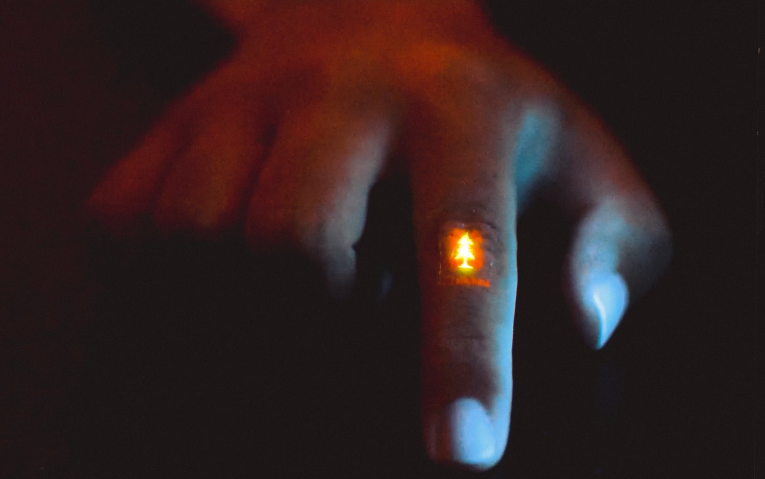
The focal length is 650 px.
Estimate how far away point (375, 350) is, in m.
0.119
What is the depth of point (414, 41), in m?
0.144
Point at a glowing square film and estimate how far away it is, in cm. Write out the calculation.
Location: (463, 258)
Endpoints: (454, 224), (469, 285)
Apparent span = sqrt((469 - 454)**2 + (285 - 224)**2) = 63 px
Actual span ~ 1.2 cm
Depth = focal length * actual span / apparent span = 650 * 1.2 / 63 = 12.4 cm
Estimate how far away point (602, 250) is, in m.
0.120
